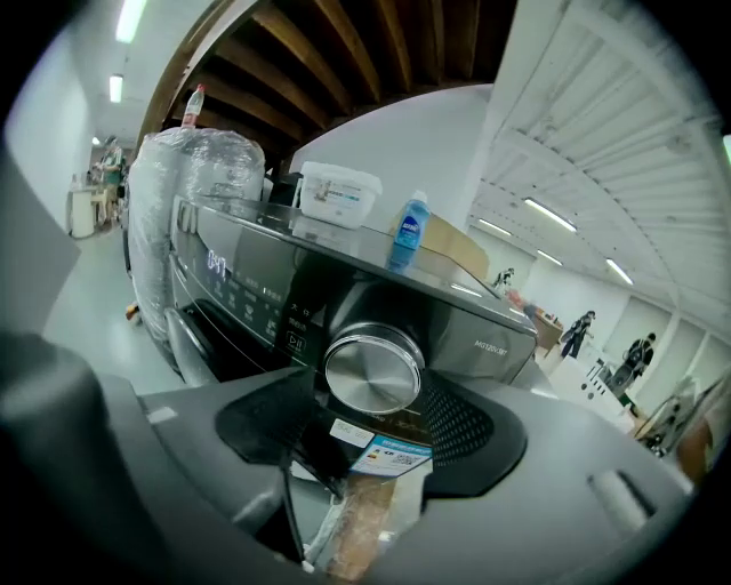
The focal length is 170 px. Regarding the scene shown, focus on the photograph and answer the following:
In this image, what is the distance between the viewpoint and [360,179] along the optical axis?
0.280m

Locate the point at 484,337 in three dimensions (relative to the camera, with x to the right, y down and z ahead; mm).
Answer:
(74, 31, 93)

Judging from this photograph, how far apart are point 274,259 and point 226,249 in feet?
0.223

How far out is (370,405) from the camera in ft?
0.333

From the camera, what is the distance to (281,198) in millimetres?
1087

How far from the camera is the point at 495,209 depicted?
4003 mm

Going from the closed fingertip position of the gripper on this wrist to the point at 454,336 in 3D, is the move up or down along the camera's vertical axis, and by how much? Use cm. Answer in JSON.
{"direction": "up", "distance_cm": 2.3}

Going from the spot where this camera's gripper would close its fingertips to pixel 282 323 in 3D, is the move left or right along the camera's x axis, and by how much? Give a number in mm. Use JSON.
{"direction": "left", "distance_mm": 59}

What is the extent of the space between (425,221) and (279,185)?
1213mm

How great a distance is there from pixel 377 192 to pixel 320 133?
5.703ft

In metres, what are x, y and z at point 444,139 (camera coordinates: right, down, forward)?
(0.671, -1.257, 1.125)

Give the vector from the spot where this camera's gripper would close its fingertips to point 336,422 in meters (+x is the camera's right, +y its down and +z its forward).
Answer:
(-0.021, 0.075, 0.031)

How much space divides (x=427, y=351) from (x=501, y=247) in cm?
666.5

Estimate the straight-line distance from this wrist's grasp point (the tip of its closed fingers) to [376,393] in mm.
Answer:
21

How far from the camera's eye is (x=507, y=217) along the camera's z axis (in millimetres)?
4026

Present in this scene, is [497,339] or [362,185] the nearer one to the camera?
[497,339]

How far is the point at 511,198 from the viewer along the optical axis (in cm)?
294.5

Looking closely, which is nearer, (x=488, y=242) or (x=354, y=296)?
(x=354, y=296)

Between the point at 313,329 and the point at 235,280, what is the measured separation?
91 millimetres

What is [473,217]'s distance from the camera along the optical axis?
4.895 m

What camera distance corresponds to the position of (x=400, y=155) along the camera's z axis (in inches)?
49.90

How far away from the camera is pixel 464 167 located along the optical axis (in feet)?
3.905

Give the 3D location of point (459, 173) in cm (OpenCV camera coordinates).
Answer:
(80.8, -98.8, 122.1)

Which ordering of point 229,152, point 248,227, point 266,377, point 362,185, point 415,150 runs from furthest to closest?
1. point 415,150
2. point 229,152
3. point 362,185
4. point 248,227
5. point 266,377

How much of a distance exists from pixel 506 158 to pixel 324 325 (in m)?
3.444

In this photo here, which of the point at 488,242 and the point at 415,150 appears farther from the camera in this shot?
the point at 488,242

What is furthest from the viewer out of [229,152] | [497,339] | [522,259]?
[522,259]
